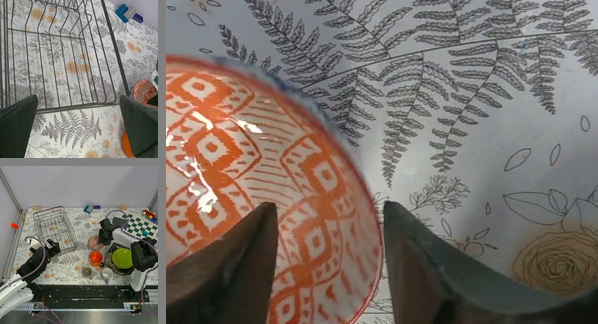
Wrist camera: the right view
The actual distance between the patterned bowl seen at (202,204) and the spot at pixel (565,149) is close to 0.139 m.
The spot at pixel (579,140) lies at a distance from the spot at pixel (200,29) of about 0.148 m.
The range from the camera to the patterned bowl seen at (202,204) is 0.163 m.
